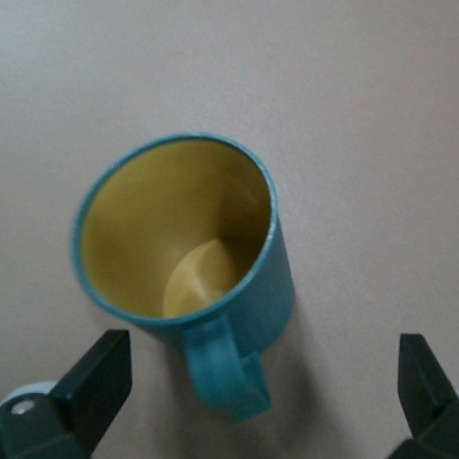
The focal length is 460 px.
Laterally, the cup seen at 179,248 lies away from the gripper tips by 56mm to the left.
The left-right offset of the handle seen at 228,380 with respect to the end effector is 12mm to the left.
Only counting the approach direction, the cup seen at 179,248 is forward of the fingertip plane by 98mm.
